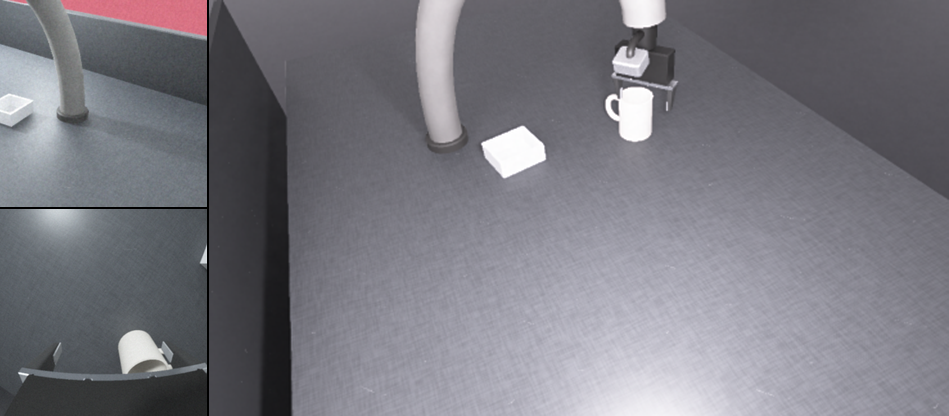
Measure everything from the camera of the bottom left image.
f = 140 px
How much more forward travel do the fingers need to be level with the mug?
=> 0.055 meters.
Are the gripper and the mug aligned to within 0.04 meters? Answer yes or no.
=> No.
